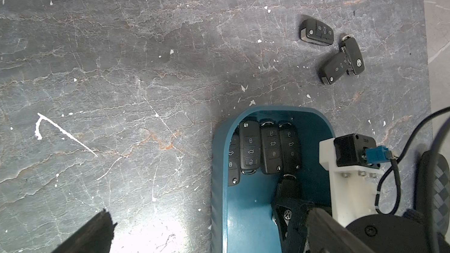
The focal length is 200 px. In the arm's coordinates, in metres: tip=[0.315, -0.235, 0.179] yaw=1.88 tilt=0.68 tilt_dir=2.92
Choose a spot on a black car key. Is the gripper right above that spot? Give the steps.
Black car key: pixel (287, 132)
Spot straight below the gripper: (158, 169)
Error right in the image ≈ 0.179 m
Error up in the image ≈ 0.041 m
Image right, in the arm's axes = (cos(yaw), sin(yaw)) = (cos(1.88), sin(1.88)) = (-0.304, 0.953)
Image up, in the arm's axes = (-sin(yaw), cos(yaw)) = (-0.953, -0.304)
Move = error right × image right + error up × image up = 0.179 × (-0.304, 0.953) + 0.041 × (-0.953, -0.304) = (-0.093, 0.158) m
New position = tip + move = (0.315, -0.235) + (-0.093, 0.158) = (0.222, -0.077) m
Length of the move = √((-0.093)² + 0.158²) = 0.183 m
Lined up (within 0.02 m)? 0.183 ≥ 0.02, so no
